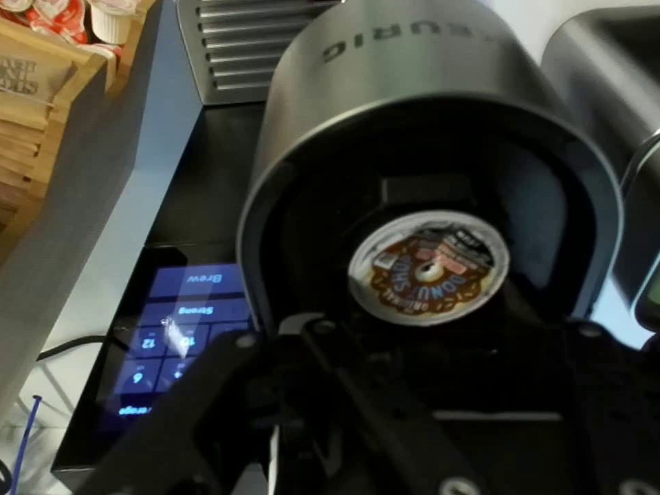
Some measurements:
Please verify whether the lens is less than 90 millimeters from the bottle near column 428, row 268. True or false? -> False.
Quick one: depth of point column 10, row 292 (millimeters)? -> Around 236 millimeters.
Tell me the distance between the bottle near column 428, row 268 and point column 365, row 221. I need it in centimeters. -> Around 2.8 centimeters.
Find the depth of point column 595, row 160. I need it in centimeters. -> Around 13.5 centimeters.
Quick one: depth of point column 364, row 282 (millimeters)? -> Around 163 millimeters.
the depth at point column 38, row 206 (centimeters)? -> Around 24.1 centimeters.
